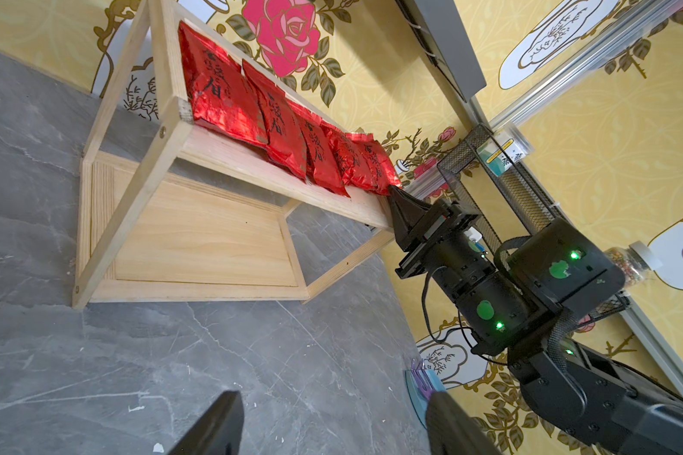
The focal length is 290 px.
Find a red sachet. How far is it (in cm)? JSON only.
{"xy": [286, 148], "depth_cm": 22.9}
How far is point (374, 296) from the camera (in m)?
0.702
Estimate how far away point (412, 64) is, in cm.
56.0
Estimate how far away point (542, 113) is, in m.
0.711
